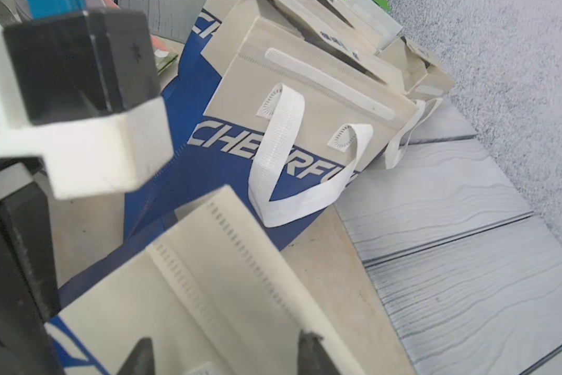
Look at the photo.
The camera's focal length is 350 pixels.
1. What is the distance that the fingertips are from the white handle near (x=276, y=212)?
About 26.5 cm.
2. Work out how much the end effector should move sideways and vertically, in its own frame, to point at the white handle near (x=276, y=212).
Right: 4.5 cm; down: 13.1 cm.
